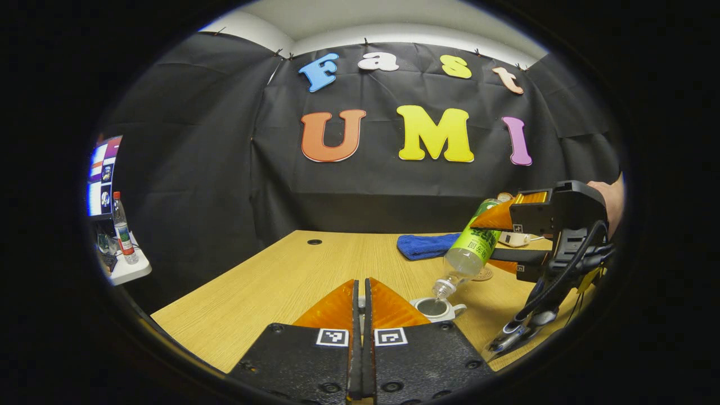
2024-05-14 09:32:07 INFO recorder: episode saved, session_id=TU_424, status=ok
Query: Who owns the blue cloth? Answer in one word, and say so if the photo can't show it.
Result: Unknown
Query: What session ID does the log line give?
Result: The session ID in the log line is TU_424.
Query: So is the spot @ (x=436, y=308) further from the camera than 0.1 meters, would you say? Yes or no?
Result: yes
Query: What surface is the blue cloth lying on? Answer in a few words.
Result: A light wooden table
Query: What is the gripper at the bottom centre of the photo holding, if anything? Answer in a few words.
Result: Nothing, its jaws are empty
